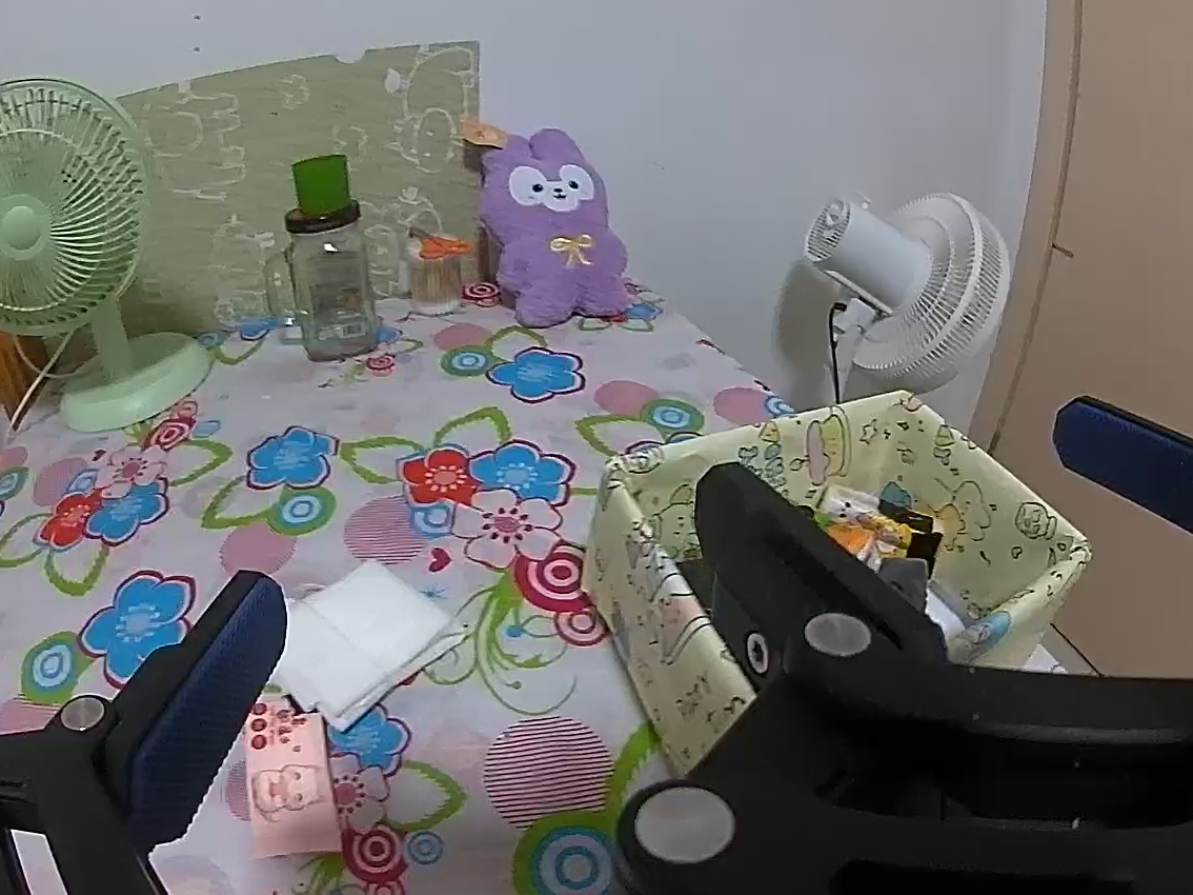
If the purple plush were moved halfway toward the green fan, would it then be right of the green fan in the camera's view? yes
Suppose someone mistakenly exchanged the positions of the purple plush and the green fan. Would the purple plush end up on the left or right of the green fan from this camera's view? left
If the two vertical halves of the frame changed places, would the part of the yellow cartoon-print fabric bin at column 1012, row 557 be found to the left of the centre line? yes
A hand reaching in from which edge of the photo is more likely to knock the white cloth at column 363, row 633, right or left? left
